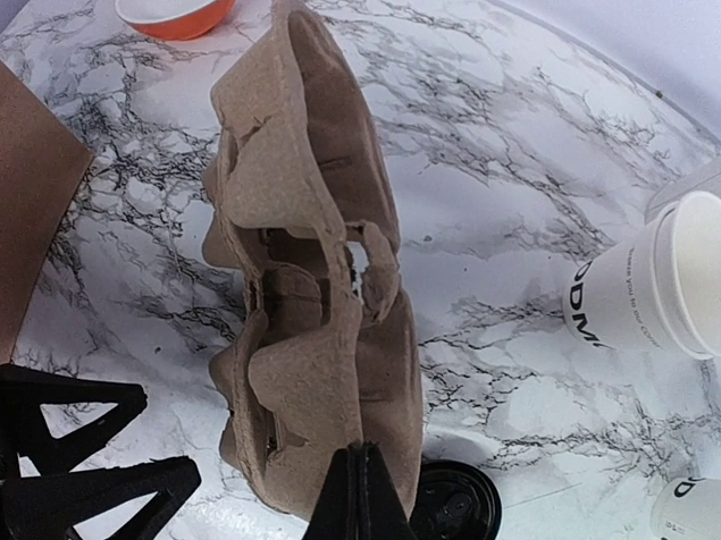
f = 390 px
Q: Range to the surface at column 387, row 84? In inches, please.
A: 11.6
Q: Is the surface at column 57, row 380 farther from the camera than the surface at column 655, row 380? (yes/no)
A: no
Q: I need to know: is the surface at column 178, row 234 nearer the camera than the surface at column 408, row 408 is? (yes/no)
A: no
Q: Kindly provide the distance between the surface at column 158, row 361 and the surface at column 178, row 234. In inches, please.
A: 3.5
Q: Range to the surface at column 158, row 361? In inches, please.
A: 9.2
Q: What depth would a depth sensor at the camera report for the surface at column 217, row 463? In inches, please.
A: 8.8
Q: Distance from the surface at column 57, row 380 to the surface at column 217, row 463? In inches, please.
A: 4.8
